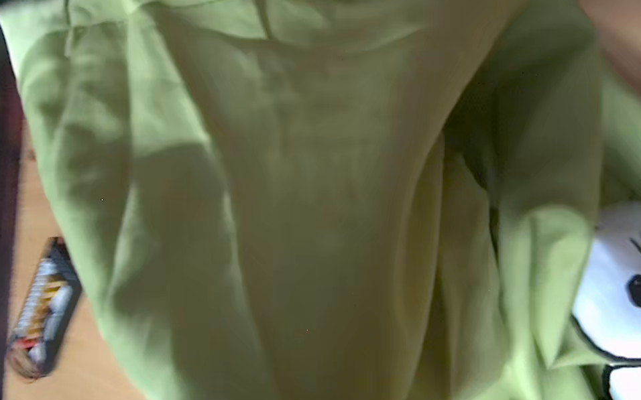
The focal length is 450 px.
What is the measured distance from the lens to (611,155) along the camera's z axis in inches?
9.32

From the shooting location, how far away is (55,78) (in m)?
0.19

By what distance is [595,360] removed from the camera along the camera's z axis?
0.22 metres

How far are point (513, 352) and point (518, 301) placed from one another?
2.4 cm

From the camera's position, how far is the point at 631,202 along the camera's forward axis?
0.23m

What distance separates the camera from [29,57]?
0.20 meters

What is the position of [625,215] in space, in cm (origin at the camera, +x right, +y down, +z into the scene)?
(15.4, 0.7, 22.5)

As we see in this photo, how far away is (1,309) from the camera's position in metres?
0.68

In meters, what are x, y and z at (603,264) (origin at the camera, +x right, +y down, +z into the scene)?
(0.136, 0.028, 0.216)

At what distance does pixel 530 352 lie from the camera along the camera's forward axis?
21.6 cm

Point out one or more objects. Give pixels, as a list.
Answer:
- cloth (264, 188)

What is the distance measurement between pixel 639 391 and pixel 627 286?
0.159ft

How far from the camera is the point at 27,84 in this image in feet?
0.64
